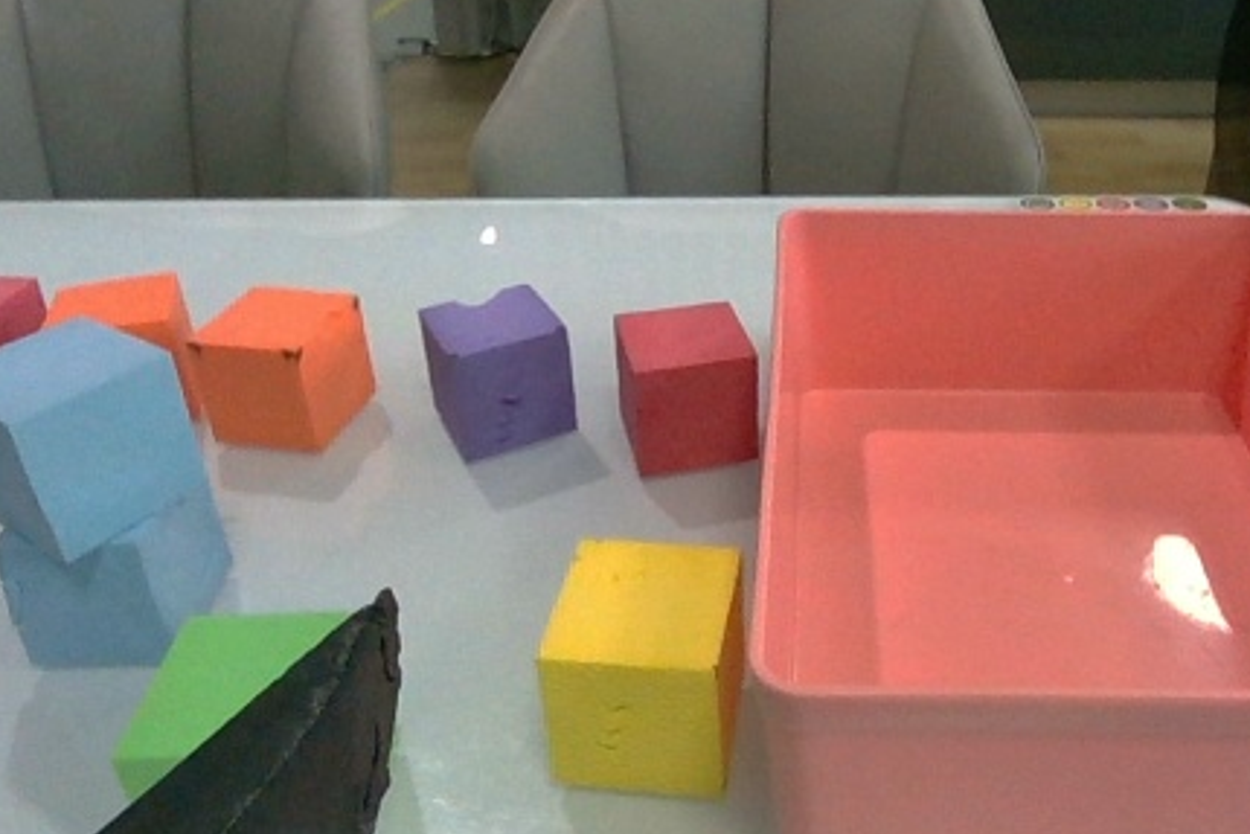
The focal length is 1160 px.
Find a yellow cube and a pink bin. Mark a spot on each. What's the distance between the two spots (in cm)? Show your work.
Yellow cube: pixel (643, 669), depth ≈ 37.1 cm
Pink bin: pixel (1085, 823), depth ≈ 33.3 cm
Difference in the image plane ≈ 13.5 cm
Depth difference = 37.1 - 33.3 = 3.8 cm
Total distance = sqrt(difference in the image plane^2 + depth difference^2) = sqrt(13.5^2 + 3.8^2) = 14.0 cm
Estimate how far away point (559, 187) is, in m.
1.011
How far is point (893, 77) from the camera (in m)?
1.010
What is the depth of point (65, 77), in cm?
108.3
